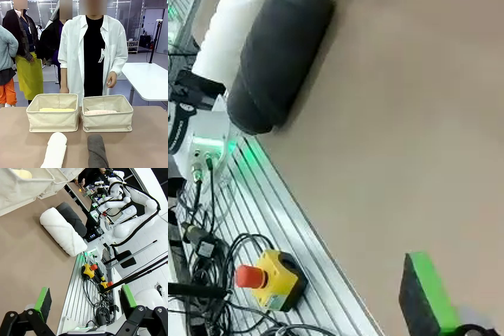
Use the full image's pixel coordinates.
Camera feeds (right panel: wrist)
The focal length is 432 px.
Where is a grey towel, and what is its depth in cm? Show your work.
Pixel: (279, 50)
Edges: (246, 37), (310, 67)
Size in pixels = √((310 - 246)² + (67 - 37)²) = 71 px
True size ≈ 8.7 cm
Depth = focal length · true size / size in pixels = 432 · 8.7 / 71 = 52.9 cm
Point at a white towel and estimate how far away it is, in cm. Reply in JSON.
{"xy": [233, 6], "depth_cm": 63.2}
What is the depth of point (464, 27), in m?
0.332
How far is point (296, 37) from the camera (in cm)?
48.8
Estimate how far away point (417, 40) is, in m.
0.379
